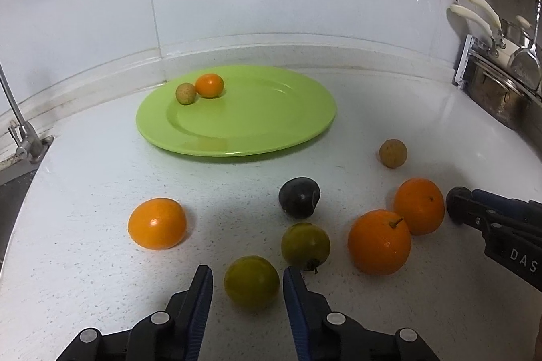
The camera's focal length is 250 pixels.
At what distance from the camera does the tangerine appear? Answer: 14 centimeters
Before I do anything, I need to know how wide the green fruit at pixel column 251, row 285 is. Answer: 3 centimeters
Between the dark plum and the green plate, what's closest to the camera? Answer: the dark plum
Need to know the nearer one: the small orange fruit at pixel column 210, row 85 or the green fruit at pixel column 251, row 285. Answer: the green fruit
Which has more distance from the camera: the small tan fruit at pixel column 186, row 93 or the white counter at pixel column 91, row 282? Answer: the small tan fruit
